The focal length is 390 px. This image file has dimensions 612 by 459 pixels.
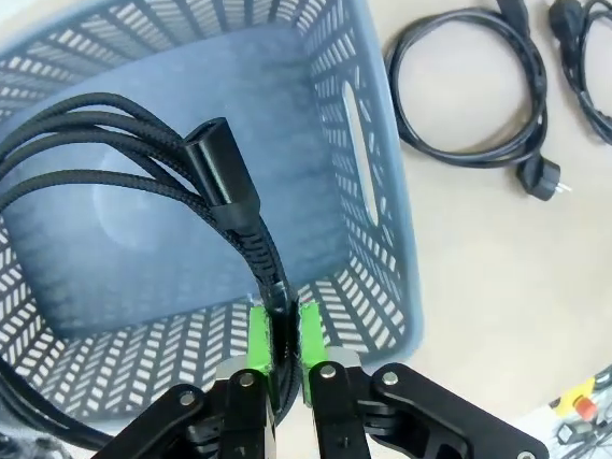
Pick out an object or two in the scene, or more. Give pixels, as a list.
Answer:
- braided black cable (231,190)

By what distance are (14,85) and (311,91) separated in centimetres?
21.0

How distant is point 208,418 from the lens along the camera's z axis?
93 mm

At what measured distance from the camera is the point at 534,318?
37.4cm

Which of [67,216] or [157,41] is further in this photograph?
[67,216]

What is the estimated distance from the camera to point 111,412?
20.7 cm

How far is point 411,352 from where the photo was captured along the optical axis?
8.10 inches

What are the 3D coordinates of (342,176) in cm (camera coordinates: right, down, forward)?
(2.6, -3.8, 27.6)

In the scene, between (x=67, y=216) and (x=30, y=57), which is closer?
(x=30, y=57)

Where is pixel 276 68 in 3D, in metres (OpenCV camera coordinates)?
(-0.021, -0.119, 0.270)

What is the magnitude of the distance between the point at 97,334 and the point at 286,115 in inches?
9.82

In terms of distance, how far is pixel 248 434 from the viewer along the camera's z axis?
0.271ft

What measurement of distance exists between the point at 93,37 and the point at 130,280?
0.198 metres

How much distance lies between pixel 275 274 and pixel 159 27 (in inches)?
6.72

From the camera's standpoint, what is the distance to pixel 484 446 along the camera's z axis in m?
0.074

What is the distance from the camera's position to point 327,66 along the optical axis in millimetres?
225

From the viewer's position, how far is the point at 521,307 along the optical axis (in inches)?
14.42
